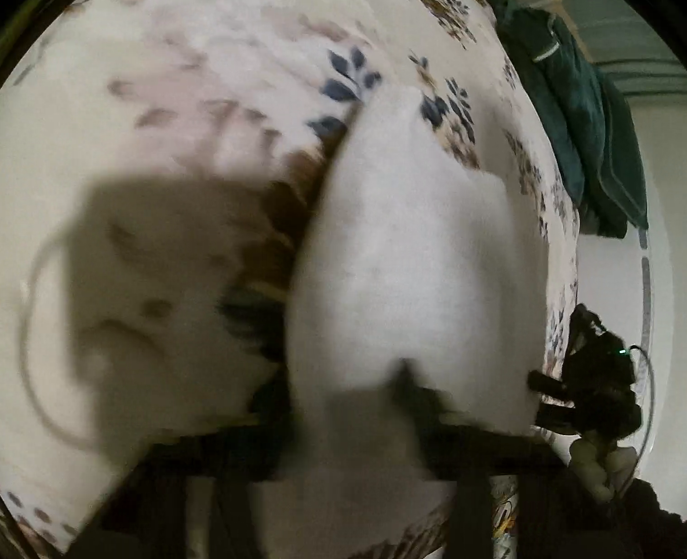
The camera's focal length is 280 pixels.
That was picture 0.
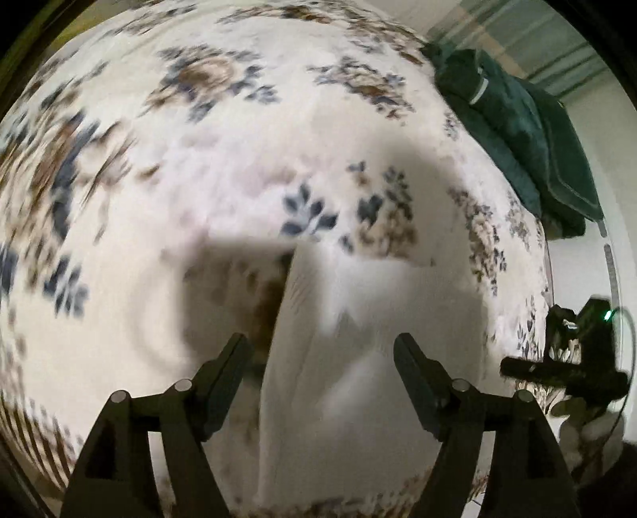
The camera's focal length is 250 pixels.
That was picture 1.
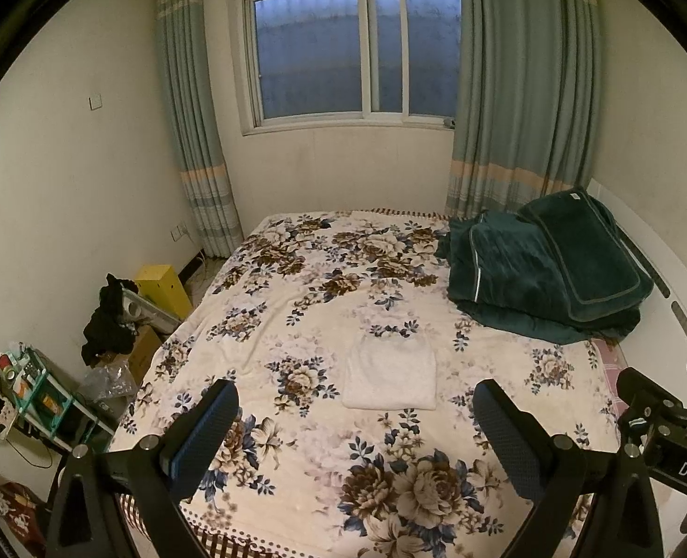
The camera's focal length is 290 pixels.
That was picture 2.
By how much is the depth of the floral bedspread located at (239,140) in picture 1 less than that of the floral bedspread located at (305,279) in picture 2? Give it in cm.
93.3 centimetres

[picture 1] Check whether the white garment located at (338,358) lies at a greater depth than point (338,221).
no

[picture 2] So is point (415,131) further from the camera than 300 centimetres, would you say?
no

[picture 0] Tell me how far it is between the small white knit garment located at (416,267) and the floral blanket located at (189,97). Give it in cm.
13.4 centimetres

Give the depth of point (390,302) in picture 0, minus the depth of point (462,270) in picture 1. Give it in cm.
-21.8 centimetres

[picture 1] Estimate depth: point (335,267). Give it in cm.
22.2 centimetres

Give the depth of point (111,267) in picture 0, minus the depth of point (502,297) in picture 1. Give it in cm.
-31.2 centimetres

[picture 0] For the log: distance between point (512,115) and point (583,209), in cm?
64.3 centimetres

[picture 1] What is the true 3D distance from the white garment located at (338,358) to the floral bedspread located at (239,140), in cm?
23.7 centimetres

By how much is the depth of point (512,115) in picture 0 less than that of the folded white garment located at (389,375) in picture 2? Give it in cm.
44.7 centimetres

